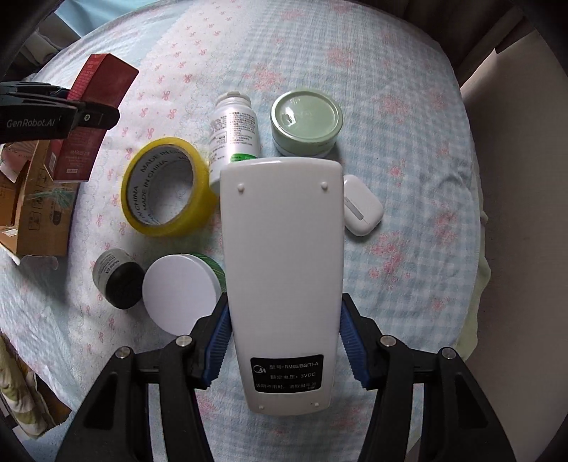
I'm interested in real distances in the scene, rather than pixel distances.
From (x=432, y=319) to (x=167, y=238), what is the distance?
0.41 meters

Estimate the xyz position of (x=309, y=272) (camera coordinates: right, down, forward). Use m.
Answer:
(0.011, 0.014, 0.093)

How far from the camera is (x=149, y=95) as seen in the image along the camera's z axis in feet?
0.84

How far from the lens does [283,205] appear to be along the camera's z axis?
0.295 feet

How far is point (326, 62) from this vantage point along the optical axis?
29.6 cm

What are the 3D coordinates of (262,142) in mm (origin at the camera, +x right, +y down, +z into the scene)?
(-28, -132, 273)

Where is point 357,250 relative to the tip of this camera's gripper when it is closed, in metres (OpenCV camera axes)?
(0.099, -0.023, 0.152)

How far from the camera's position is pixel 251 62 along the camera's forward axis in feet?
0.92

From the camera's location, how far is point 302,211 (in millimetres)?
91

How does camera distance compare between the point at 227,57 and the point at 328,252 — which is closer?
the point at 328,252

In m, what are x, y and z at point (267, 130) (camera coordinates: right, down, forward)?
(-0.022, -0.153, 0.277)

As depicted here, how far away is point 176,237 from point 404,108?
17.43 inches

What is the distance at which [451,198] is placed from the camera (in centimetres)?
29.7

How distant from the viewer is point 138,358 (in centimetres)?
6.4

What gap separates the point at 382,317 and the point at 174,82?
0.50m

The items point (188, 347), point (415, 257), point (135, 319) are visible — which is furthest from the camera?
point (415, 257)

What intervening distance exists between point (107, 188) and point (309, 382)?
1.148ft

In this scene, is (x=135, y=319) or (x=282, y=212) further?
(x=135, y=319)

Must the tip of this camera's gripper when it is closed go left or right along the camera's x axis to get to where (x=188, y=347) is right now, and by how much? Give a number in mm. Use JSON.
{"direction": "left", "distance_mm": 37}

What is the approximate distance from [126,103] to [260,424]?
57.1cm

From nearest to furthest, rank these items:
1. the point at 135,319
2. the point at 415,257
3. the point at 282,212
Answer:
the point at 282,212, the point at 135,319, the point at 415,257

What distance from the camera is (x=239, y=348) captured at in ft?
0.32

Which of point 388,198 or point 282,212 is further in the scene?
point 388,198

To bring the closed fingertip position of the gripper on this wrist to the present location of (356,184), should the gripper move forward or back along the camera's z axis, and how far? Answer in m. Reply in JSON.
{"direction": "forward", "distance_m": 0.135}

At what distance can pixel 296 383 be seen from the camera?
3.75 inches

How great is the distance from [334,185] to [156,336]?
0.29 m

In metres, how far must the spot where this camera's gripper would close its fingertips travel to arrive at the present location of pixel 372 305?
0.20
